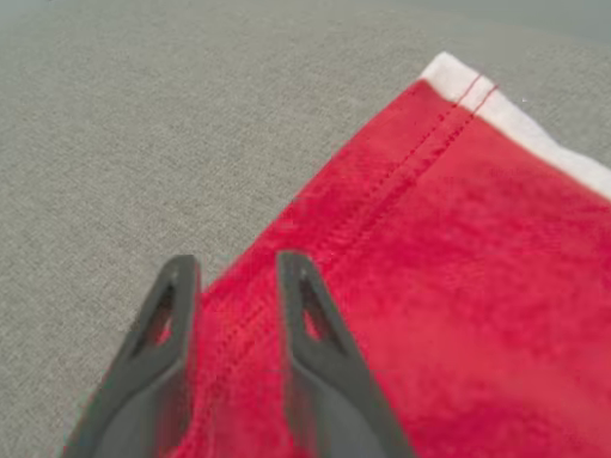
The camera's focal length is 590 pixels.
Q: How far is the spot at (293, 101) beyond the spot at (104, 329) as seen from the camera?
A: 0.087 meters.
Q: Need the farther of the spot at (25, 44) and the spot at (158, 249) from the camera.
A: The spot at (25, 44).
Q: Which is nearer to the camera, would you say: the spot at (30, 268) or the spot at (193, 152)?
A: The spot at (30, 268).
